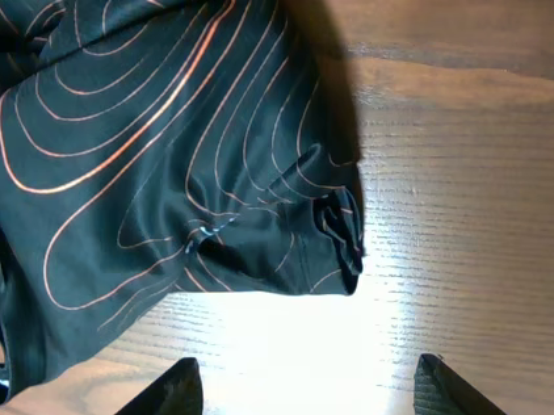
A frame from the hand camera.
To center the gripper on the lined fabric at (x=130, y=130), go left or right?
left
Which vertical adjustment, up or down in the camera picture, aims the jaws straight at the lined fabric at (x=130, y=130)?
up
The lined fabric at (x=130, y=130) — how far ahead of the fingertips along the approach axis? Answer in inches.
4.1 inches
